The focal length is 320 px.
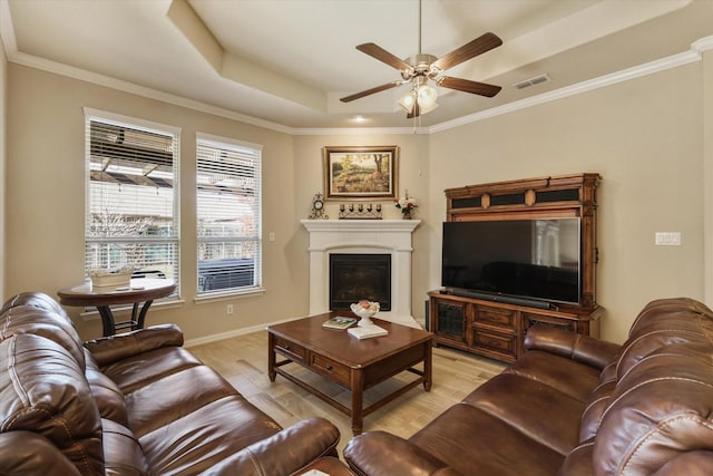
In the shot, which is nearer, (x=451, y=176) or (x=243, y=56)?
(x=243, y=56)

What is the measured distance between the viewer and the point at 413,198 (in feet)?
14.7

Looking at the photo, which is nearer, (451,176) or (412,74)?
(412,74)

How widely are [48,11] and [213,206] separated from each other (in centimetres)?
215

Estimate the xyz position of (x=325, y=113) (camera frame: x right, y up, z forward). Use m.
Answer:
(-0.39, 1.61, 4.08)

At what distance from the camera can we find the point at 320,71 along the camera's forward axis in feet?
11.7

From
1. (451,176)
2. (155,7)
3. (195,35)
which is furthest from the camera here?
(451,176)

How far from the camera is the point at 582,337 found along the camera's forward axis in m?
2.11

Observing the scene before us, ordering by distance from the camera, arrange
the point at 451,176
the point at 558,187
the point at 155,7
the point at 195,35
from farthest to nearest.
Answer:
the point at 451,176 → the point at 558,187 → the point at 195,35 → the point at 155,7

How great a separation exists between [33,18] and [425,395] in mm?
4077

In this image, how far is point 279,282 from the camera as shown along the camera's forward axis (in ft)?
14.7

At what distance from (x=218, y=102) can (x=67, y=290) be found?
7.98 feet

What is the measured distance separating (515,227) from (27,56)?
15.6 ft

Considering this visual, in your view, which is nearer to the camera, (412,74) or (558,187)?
(412,74)

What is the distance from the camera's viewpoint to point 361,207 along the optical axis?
4555 mm

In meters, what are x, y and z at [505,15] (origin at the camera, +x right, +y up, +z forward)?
(1.22, 1.83, 2.61)

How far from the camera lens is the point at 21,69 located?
8.96 feet

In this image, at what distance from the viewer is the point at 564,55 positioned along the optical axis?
2695mm

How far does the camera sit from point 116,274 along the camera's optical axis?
274 cm

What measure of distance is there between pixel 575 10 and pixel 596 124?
3.73 feet

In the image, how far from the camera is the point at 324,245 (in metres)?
4.51

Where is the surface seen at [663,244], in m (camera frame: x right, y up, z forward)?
(2.70, -0.06, 2.79)

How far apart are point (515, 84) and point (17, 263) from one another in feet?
16.0
